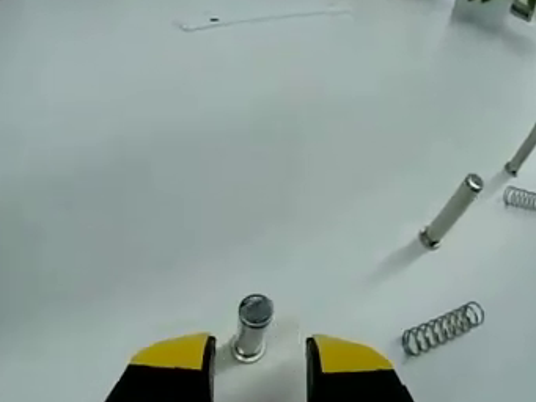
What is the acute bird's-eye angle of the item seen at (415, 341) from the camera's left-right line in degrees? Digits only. 14
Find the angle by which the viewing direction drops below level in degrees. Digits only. 51
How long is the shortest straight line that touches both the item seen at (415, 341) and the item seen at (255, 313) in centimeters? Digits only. 7.2
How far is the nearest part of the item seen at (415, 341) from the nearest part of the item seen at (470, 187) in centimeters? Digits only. 4.4
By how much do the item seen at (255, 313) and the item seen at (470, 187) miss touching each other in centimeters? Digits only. 11.9
